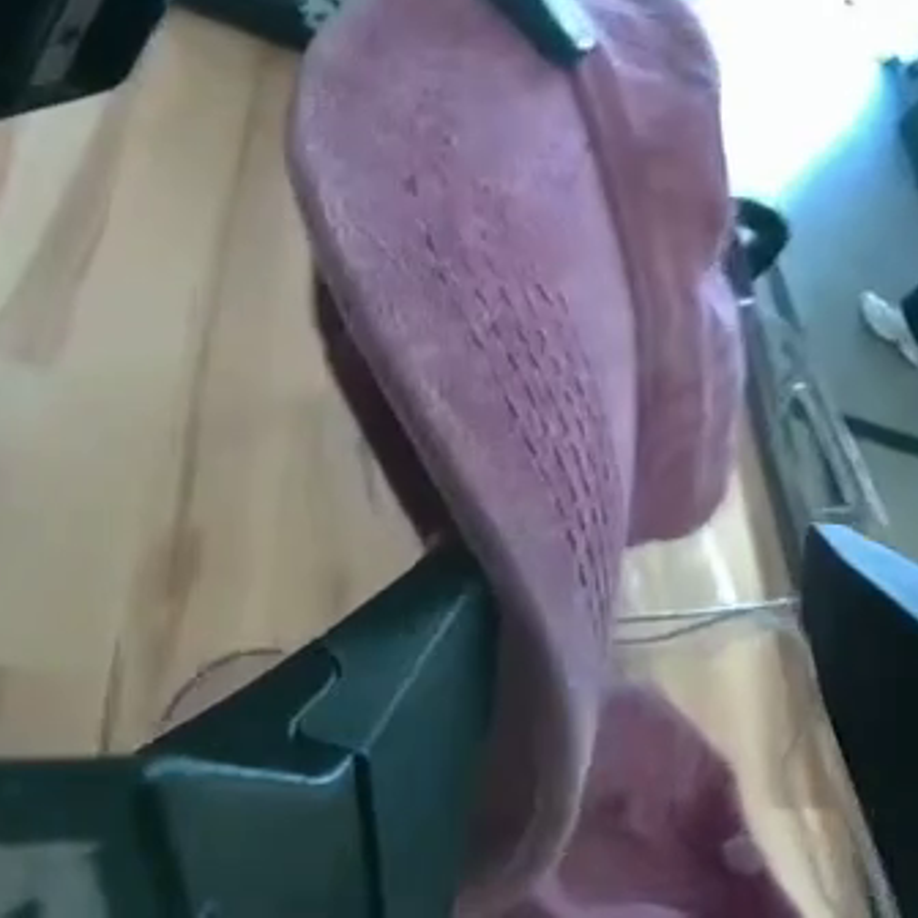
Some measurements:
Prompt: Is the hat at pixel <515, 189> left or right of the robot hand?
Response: Hmm, left.

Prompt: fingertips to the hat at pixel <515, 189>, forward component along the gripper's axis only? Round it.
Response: That'd be 3 centimetres.

